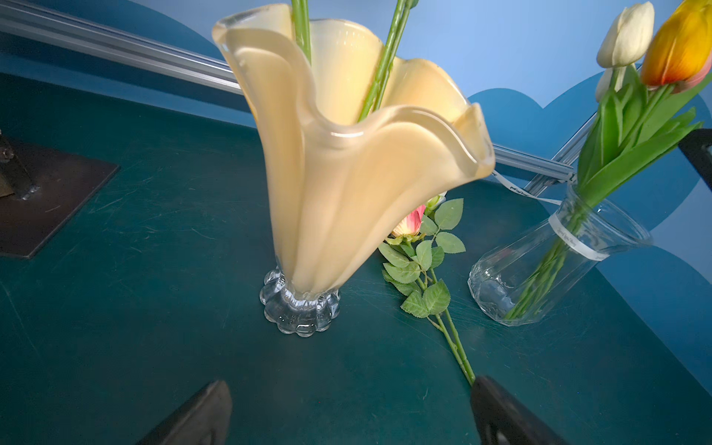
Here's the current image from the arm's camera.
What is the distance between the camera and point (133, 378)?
Around 0.193 m.
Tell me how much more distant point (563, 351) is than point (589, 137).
Around 0.105 m.
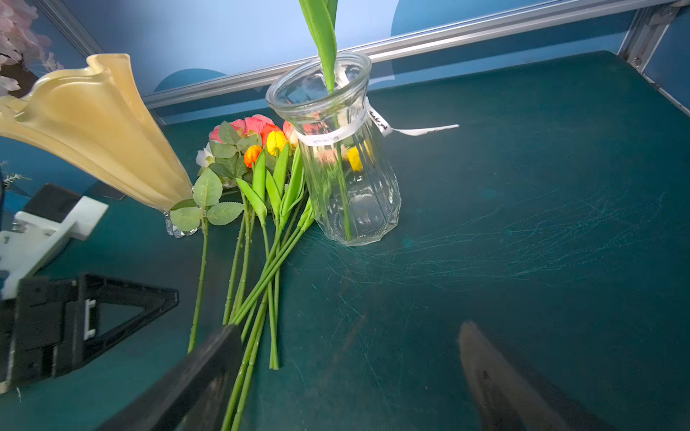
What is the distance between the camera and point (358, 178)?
Around 0.244 m.
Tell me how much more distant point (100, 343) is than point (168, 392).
Around 0.126 m.
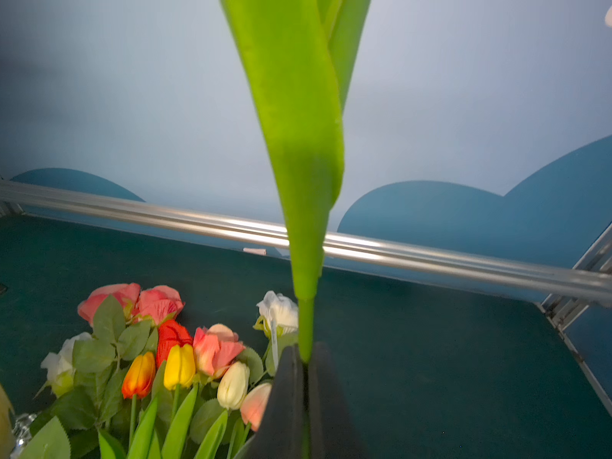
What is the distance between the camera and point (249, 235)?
Around 0.480 m.
